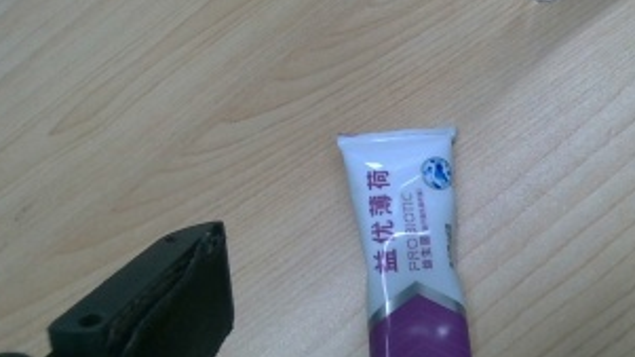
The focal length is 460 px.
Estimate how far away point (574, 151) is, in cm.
17.7
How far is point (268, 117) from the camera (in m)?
0.201
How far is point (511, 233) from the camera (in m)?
0.174
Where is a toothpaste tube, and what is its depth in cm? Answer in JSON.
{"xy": [399, 159], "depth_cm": 17.2}
